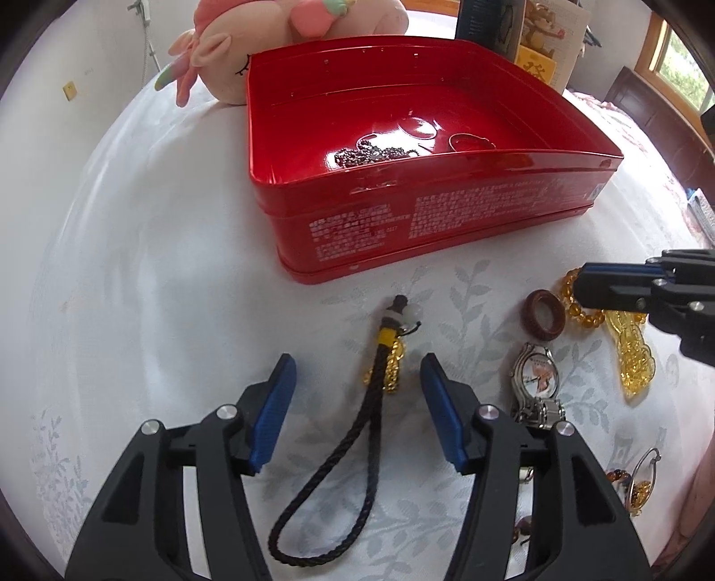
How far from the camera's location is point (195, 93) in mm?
289

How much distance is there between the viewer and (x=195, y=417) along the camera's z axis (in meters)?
0.113

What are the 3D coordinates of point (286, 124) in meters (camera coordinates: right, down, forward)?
(-0.067, -0.157, 0.213)

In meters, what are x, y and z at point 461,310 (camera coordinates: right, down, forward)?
(0.053, 0.008, 0.135)

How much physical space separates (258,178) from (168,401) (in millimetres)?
125

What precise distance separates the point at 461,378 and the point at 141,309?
195mm

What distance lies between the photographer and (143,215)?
6.84 inches

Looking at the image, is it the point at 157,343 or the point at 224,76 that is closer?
the point at 157,343

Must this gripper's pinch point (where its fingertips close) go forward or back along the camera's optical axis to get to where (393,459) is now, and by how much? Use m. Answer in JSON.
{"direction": "back", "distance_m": 0.025}

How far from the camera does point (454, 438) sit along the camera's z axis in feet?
0.229

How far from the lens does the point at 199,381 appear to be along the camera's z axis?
0.121 metres

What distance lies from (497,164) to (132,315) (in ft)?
0.735

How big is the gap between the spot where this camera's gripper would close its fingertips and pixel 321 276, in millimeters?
48

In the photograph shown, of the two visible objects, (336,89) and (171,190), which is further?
(336,89)

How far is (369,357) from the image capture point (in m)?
0.126

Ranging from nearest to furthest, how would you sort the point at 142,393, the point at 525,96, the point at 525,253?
the point at 142,393 → the point at 525,253 → the point at 525,96

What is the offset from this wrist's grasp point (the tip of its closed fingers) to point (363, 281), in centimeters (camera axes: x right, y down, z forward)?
(0.3, -4.1, 1.2)

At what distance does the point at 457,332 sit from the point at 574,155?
11.9 centimetres

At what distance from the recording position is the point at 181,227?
6.46 inches

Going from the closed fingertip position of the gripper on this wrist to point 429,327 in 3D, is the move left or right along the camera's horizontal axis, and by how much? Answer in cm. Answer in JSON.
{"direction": "right", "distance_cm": 3.5}

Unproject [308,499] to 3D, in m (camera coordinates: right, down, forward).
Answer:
(-0.023, 0.093, 0.097)

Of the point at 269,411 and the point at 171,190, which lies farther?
the point at 171,190

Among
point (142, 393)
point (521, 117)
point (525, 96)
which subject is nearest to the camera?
point (142, 393)

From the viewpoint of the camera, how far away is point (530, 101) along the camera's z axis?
179 millimetres

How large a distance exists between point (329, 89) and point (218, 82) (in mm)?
123

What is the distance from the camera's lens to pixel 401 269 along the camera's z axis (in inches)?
5.72

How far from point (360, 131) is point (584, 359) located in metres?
0.235
